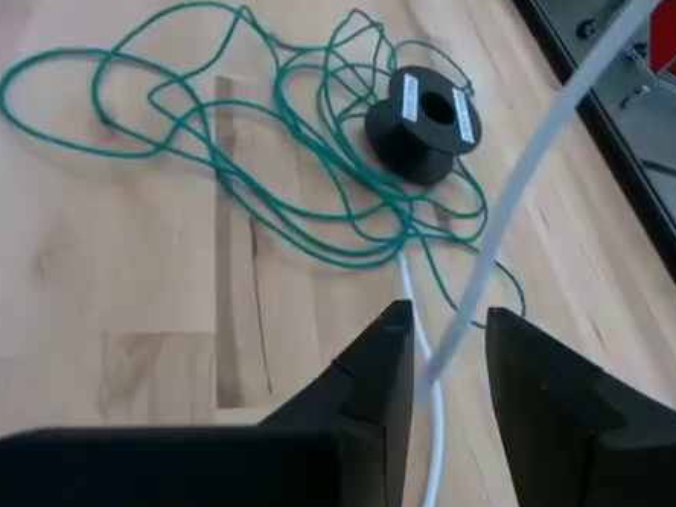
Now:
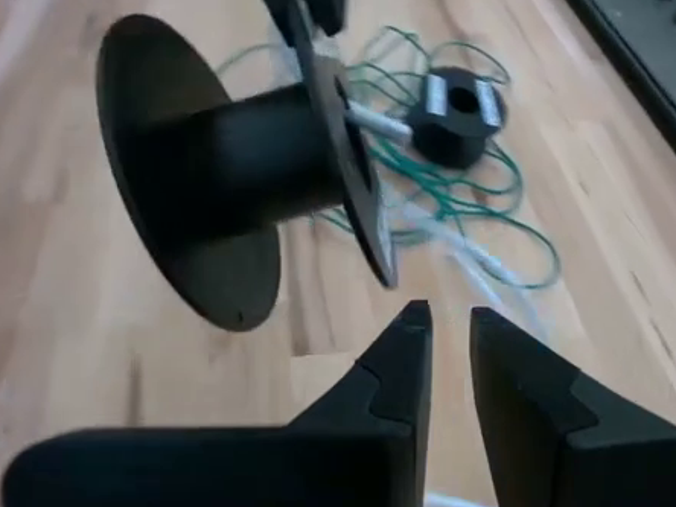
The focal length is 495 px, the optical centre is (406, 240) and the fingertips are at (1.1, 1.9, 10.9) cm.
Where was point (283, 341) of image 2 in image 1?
[207, 383]
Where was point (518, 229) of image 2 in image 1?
[482, 260]
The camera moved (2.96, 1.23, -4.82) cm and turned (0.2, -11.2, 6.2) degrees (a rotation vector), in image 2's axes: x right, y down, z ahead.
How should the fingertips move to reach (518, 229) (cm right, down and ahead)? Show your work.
Match in image 1: (482, 260)
Lens distortion: small
Without the rotation = (482, 260) rotated by (-0.2, 11.2, -6.2) degrees = (587, 249)
Disparity in x = 587 − 518 = 69 px
Pixels from centre = 587 − 406 = 181 px
Depth = (focal length × move right − pixels from centre × move ahead) ÷ disparity = (495 × 2.96 − 181 × (-4.82)) ÷ 69 = (1465.2 − (-872.42)) ÷ 69 = 2337.62 ÷ 69 = 33.9 cm
Right of the camera = (x − centre x) × depth ÷ focal length = (518 − 406) × 33.9 ÷ 495 = 7.7 cm
Down from the camera = (y − centre y) × depth ÷ focal length = (229 − 240) × 33.9 ÷ 495 = -0.8 cm
Offset = (right, down, depth) − fingertips = (7.7, -0.8, 33.9) − (1.1, 1.9, 10.9) = (6.6, -2.7, 23.0) cm
Would the fingertips close on that exact spot? no
